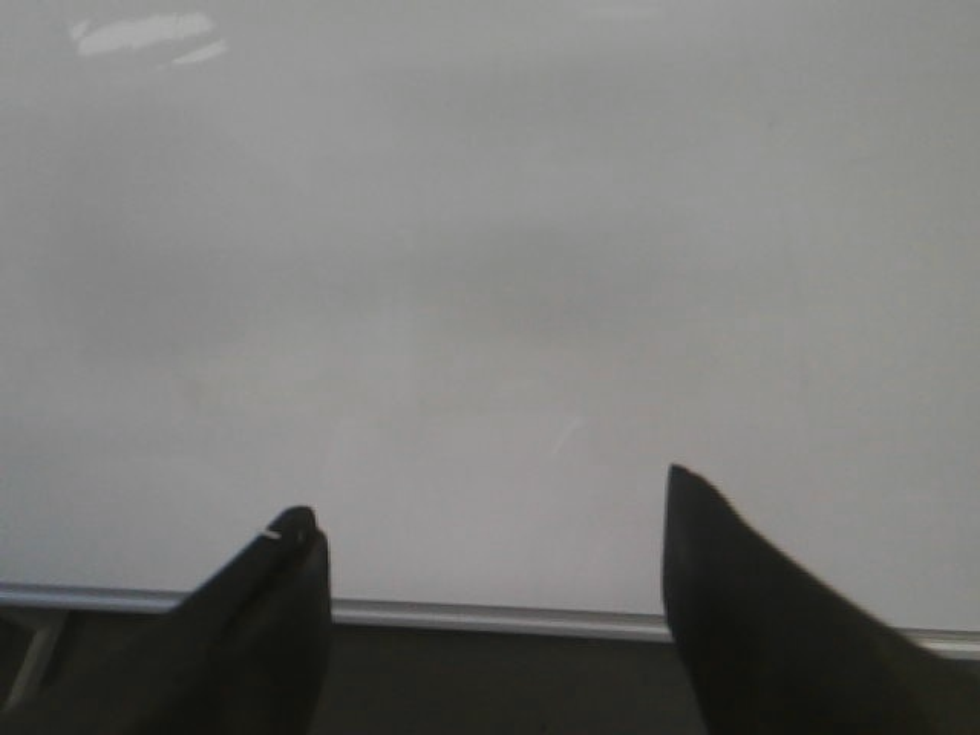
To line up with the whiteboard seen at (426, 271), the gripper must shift left.
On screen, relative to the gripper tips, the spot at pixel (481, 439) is higher.
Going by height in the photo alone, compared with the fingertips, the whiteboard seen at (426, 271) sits higher.
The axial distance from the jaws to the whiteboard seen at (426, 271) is 25.4 cm.
